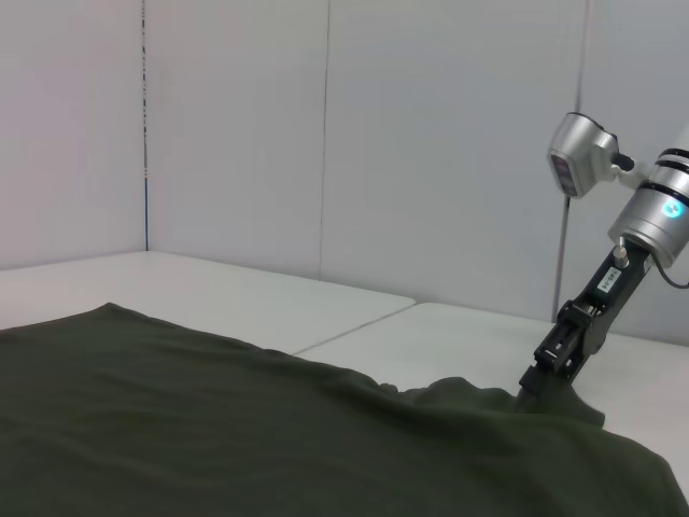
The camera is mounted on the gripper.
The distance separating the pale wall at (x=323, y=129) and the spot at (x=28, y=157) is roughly 45 cm.
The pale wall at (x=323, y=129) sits 98 cm from the camera.
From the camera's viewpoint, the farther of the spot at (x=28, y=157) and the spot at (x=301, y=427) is the spot at (x=28, y=157).
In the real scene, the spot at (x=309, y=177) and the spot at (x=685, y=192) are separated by 56 cm, point to point.
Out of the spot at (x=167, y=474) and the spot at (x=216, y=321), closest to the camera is the spot at (x=167, y=474).
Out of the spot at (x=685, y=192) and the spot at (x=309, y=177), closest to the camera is the spot at (x=685, y=192).
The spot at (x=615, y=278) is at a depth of 56 cm.
